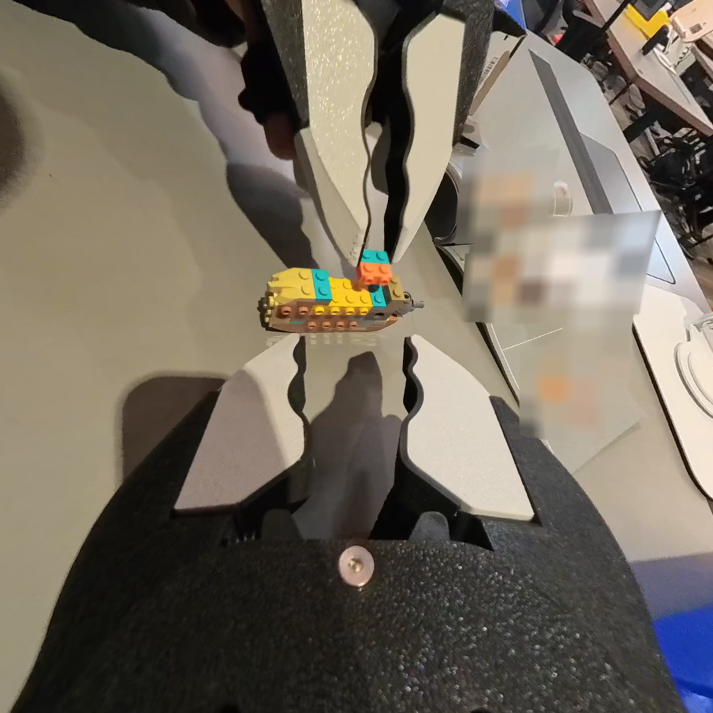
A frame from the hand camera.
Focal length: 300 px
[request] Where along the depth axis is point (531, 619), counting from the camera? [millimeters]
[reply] 45 mm.
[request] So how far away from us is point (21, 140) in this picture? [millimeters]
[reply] 152 mm.
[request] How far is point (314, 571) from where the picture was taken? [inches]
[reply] 2 in.
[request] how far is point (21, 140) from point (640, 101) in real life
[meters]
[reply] 6.45 m.
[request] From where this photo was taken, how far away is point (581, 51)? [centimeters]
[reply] 154 cm.
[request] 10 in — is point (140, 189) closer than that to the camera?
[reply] Yes.
